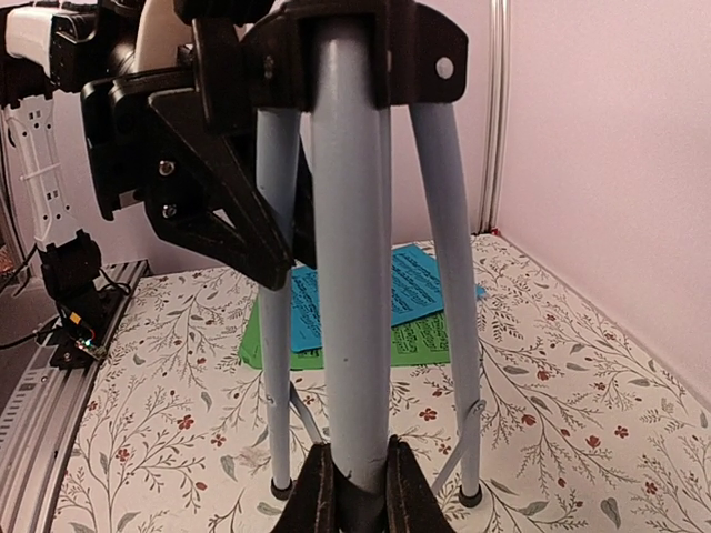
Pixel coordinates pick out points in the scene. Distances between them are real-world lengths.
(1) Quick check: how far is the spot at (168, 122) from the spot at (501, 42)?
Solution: Approximately 74.9 centimeters.
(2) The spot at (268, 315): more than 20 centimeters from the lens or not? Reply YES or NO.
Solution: NO.
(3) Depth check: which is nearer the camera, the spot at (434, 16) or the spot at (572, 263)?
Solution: The spot at (434, 16).
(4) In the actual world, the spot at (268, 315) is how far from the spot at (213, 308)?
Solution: Approximately 43.9 centimeters.
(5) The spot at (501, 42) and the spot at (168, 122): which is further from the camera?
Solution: The spot at (501, 42).
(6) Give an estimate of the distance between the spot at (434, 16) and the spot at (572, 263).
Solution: Approximately 63.4 centimeters.
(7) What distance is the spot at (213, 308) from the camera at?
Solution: Approximately 52.9 centimeters.
